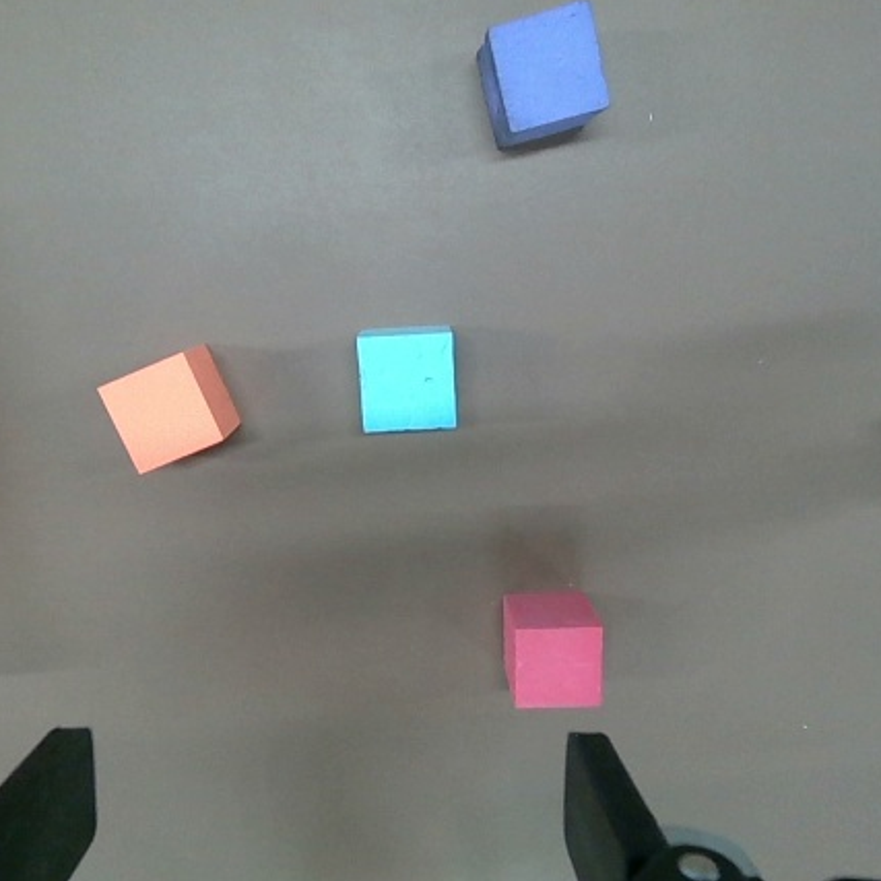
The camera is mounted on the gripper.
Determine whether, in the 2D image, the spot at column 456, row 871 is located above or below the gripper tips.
below
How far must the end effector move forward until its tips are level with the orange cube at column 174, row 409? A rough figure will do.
~34 cm
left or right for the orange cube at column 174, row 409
left
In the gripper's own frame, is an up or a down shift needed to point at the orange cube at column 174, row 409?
up
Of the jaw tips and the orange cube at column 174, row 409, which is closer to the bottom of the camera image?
the jaw tips
